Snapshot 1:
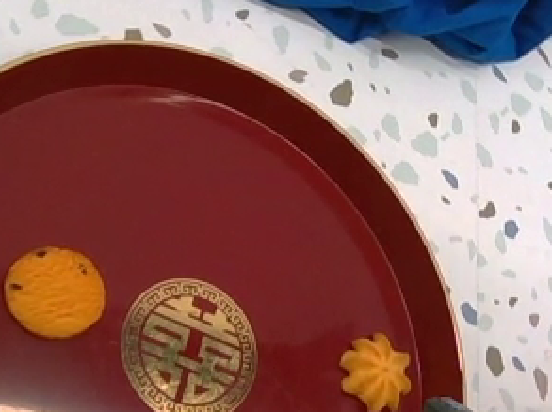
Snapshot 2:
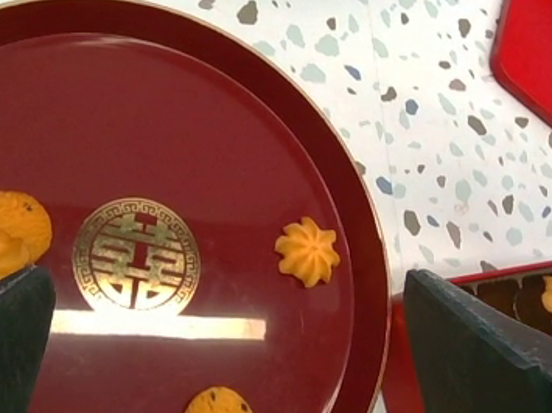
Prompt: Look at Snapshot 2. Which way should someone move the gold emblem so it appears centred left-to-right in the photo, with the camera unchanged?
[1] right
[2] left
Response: [1] right

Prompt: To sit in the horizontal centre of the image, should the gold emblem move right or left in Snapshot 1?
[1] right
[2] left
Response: [1] right

